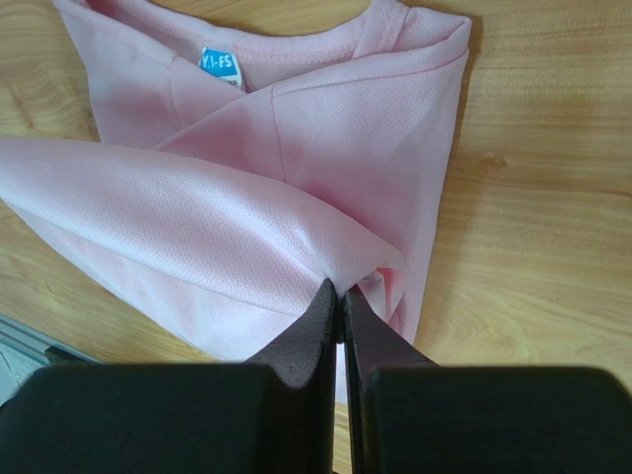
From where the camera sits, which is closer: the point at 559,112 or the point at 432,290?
the point at 559,112

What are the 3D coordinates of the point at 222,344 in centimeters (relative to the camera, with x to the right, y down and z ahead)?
(-5.3, 6.2, 24.7)

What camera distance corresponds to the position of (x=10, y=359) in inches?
27.89

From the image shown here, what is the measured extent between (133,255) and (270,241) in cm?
6.1

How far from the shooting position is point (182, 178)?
0.583ft

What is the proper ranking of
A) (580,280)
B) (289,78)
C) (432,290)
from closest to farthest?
(580,280) → (289,78) → (432,290)

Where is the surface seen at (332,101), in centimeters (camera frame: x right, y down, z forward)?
(0.7, -5.8, 18.0)

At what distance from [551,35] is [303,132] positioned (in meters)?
0.104

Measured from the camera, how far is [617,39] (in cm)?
13.1

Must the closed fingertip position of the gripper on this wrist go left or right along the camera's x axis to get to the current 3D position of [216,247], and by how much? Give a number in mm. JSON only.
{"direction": "left", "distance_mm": 48}

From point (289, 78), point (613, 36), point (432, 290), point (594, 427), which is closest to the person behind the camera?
point (594, 427)

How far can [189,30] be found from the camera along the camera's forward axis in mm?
220

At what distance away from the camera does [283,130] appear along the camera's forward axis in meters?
0.200

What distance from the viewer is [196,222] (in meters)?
0.173

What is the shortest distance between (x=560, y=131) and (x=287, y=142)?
0.116 metres

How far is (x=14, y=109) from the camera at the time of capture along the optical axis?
1.198 ft

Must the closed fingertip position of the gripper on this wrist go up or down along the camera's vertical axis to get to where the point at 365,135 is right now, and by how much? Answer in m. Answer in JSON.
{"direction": "up", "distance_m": 0.060}

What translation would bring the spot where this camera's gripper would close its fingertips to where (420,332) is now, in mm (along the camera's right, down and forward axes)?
(47, 35, 79)

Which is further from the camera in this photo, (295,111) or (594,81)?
(295,111)

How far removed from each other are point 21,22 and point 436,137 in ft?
1.009

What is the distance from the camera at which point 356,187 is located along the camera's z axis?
192mm

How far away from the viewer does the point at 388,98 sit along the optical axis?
16.6 cm

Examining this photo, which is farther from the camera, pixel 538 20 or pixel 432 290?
pixel 432 290

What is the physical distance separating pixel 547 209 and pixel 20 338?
718 mm

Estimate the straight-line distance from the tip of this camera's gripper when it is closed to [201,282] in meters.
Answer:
0.059

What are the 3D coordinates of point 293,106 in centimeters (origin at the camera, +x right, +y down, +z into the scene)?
(-1.0, -5.9, 19.2)

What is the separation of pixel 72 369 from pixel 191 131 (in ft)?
0.686
